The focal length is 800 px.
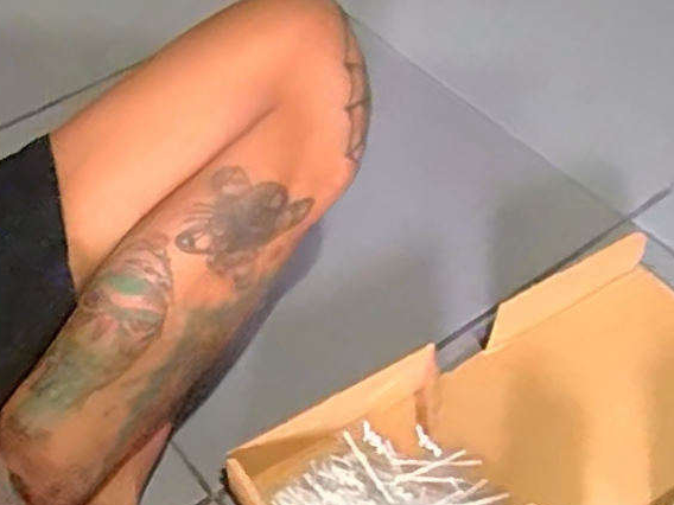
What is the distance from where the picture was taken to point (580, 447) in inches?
21.31

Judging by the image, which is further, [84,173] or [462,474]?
[462,474]

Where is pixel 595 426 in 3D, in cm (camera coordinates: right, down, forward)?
(16.7, 11.6, 54.8)

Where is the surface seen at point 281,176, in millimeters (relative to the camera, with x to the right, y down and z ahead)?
(-33, -43, 475)

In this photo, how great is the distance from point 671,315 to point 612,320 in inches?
1.58

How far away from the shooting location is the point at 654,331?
0.59m

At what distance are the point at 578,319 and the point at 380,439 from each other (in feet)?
0.56

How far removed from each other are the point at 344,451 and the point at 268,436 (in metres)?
0.07

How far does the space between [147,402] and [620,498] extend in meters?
0.30

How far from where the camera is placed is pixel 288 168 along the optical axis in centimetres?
47.9

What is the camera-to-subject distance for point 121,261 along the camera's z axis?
428 millimetres

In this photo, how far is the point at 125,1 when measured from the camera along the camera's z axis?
169.3 centimetres

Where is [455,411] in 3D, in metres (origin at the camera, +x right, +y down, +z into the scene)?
(0.080, 0.111, 0.565)

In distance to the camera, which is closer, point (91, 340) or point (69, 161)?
point (91, 340)

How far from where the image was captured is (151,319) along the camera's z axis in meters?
0.42

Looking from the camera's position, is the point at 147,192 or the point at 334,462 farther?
the point at 334,462

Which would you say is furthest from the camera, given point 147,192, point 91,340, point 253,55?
point 253,55

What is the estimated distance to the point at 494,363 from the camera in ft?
1.91

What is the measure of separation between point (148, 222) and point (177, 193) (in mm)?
25

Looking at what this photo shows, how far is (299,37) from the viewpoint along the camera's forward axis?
0.51 meters

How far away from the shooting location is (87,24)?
1.69m

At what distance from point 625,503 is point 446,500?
0.11 metres

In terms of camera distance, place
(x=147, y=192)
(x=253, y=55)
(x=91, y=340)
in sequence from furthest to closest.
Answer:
1. (x=253, y=55)
2. (x=147, y=192)
3. (x=91, y=340)
